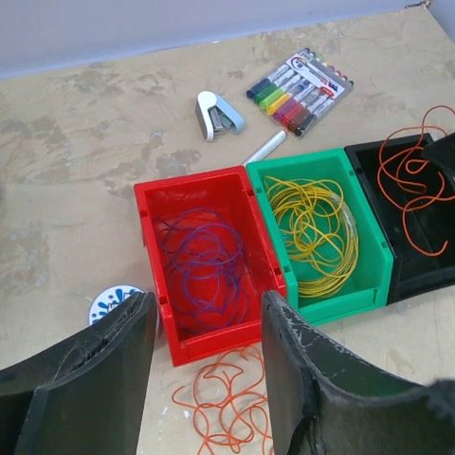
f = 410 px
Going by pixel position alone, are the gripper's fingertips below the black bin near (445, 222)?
Yes.
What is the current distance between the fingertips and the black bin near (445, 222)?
Around 43cm, I'd say.
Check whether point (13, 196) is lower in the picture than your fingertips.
No.
